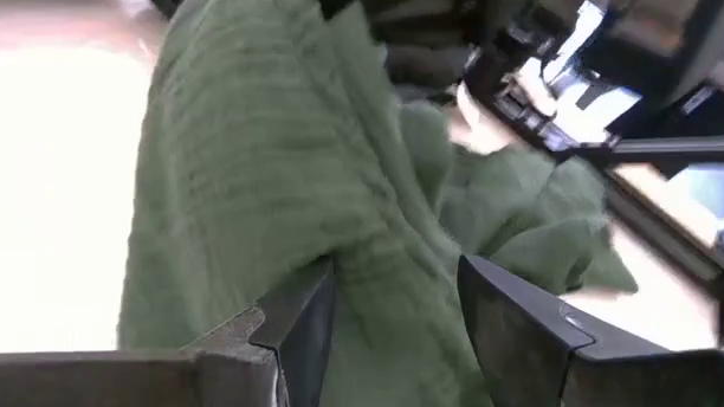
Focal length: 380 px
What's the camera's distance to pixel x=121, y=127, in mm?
281 mm.
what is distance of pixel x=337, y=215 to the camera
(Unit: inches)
4.1 in.
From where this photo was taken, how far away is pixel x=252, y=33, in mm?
117 mm.
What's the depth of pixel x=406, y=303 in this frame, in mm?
107 mm.
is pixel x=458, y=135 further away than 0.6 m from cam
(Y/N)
N.
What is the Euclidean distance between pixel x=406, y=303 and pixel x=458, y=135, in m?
0.341 m.
